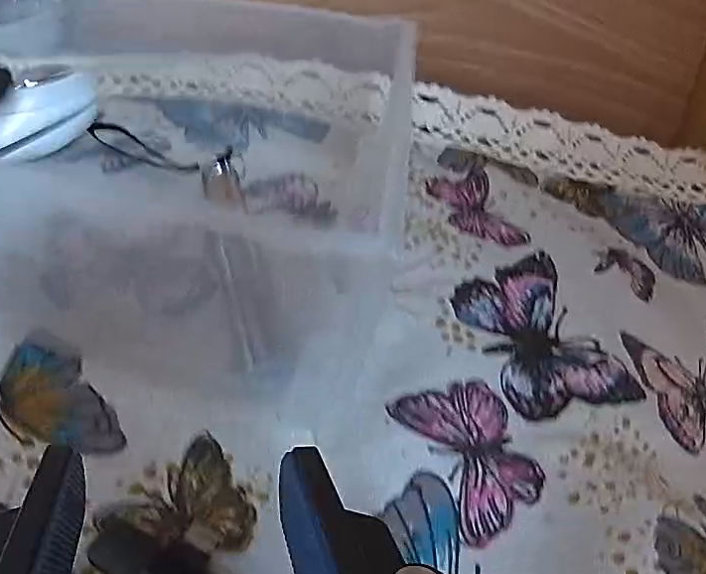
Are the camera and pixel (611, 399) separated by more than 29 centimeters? no
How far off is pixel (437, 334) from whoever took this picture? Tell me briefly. About 21.9 centimeters.
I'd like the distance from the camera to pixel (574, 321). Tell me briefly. Roughly 23.7 centimeters.
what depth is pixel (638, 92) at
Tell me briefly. About 37.7 centimeters from the camera.
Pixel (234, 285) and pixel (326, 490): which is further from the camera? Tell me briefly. Pixel (234, 285) sits farther back.
